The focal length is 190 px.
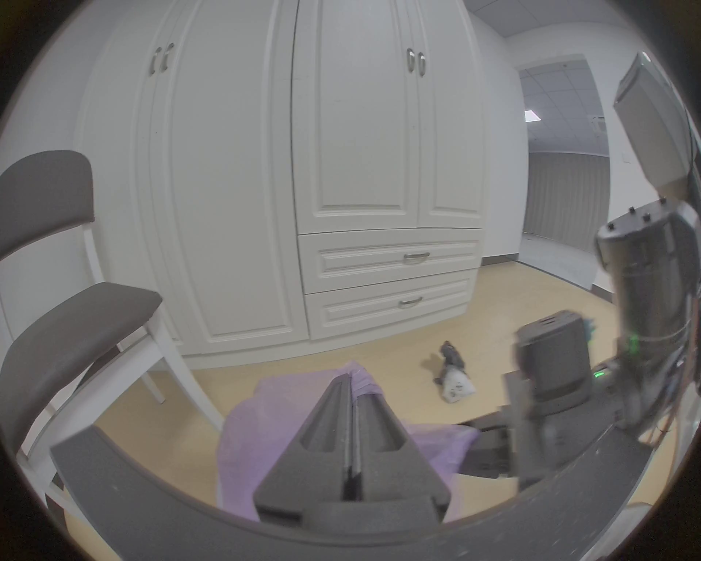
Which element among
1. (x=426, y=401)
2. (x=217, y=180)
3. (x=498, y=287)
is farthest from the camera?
(x=498, y=287)

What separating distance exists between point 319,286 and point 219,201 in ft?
1.221

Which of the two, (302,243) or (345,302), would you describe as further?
(345,302)

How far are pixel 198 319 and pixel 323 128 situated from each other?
2.214 ft

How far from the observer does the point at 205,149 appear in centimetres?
34.3

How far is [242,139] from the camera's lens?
366 mm

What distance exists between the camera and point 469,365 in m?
0.587

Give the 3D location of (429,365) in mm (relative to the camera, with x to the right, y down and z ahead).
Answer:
(285, 303, 613)

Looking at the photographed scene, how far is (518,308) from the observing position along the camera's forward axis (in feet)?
2.976

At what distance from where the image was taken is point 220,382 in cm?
52.9

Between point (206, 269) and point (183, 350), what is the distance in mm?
334

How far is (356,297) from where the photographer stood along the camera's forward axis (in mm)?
640

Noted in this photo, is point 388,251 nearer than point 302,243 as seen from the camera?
No

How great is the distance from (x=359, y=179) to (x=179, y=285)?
61.3cm

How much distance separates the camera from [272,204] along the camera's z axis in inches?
17.95

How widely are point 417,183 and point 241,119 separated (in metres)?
0.546

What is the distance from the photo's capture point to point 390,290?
67.4 cm

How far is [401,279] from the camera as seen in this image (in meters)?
0.668

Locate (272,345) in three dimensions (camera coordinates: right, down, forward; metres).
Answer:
(-0.271, 0.226, 0.619)

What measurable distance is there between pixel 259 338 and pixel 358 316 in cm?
35.2

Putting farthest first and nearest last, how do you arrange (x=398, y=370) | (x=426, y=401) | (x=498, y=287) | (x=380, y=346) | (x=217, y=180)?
(x=498, y=287) > (x=380, y=346) > (x=398, y=370) > (x=426, y=401) > (x=217, y=180)

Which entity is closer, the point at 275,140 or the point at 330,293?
the point at 275,140

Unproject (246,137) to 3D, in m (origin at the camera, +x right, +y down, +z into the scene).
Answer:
(-0.260, -0.362, 0.367)
